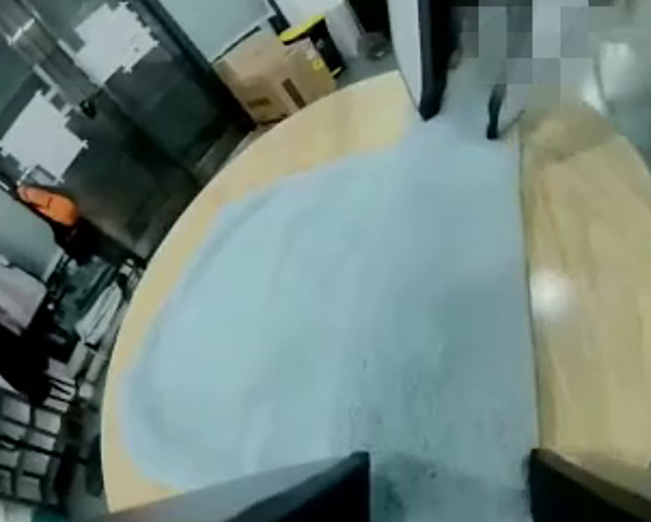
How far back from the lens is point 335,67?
274.8 cm.
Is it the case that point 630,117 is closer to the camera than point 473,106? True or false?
False.
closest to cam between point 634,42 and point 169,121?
Point 634,42.
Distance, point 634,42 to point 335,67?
253.1 cm.
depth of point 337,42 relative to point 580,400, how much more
266.1 cm.
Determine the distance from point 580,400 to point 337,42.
334.1 cm.
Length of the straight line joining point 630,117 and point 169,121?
307.6 cm.
